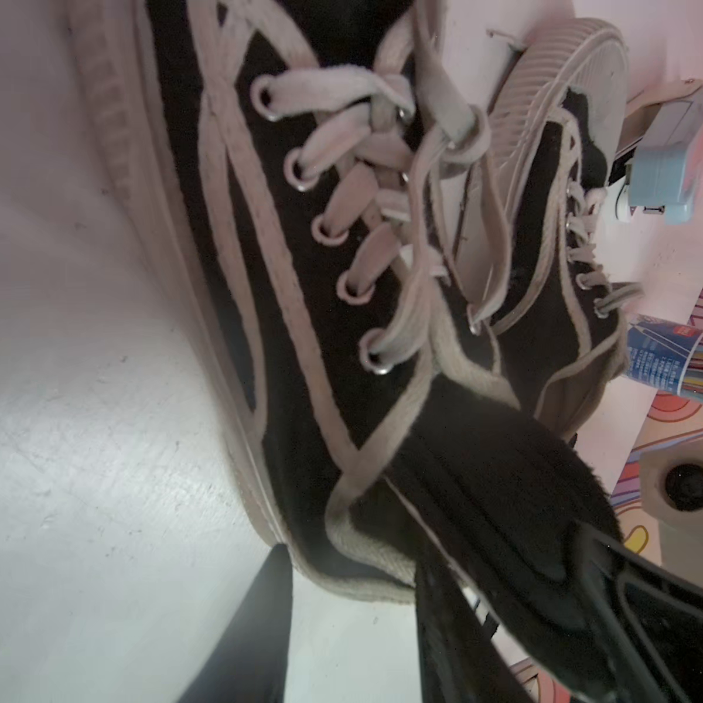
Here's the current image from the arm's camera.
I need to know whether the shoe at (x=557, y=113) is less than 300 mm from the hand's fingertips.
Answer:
Yes.
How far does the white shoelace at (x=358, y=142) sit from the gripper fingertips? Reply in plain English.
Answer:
Measured at the fingertips, my distance to the white shoelace at (x=358, y=142) is 9.6 cm.
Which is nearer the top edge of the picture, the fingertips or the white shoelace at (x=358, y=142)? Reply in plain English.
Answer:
The white shoelace at (x=358, y=142) is closer to the top edge than the fingertips.
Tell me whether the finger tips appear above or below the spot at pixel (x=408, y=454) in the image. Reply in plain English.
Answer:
In the image, the finger tips are below the spot at pixel (x=408, y=454).
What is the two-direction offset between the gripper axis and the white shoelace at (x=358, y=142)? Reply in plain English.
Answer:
In the gripper's frame, pointing the fingers straight at the white shoelace at (x=358, y=142) calls for a shift of 0.2 cm to the right and 8.6 cm up.
